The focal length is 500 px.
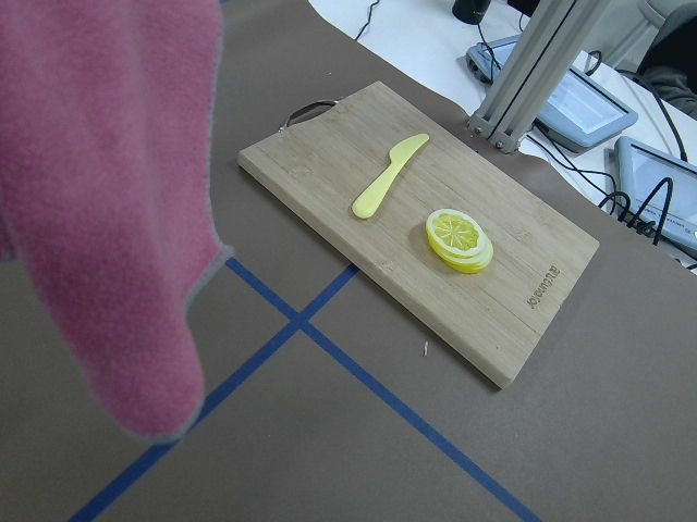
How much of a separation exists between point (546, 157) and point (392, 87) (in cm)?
34.4

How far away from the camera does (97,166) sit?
0.12 meters

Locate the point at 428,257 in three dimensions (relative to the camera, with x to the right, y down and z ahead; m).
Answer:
(0.074, -0.002, 0.475)

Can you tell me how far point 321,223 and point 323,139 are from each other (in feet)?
0.38

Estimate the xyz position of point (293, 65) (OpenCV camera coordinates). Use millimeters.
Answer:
(-70, -243, 630)

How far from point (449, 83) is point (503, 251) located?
523mm

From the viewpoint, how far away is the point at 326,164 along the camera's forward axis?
1.686 ft

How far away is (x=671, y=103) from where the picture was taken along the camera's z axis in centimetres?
113.5

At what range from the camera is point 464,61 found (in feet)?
3.25

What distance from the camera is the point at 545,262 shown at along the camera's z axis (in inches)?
20.34

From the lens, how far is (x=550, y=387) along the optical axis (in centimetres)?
44.4

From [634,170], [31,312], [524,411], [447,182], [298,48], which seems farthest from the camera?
[634,170]

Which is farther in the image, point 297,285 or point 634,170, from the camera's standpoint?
point 634,170

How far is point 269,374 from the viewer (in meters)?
0.38

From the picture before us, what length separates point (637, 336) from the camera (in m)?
0.51

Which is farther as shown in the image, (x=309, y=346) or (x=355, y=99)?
(x=355, y=99)

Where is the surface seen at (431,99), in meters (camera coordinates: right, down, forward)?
(0.108, -0.212, 0.665)

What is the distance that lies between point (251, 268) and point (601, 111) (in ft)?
2.66

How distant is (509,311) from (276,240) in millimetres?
223

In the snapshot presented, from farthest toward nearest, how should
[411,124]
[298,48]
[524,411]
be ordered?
[298,48] > [411,124] > [524,411]

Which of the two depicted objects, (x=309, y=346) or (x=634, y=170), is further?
(x=634, y=170)

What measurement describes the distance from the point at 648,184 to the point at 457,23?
1.730 feet

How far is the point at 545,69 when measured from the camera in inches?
21.74
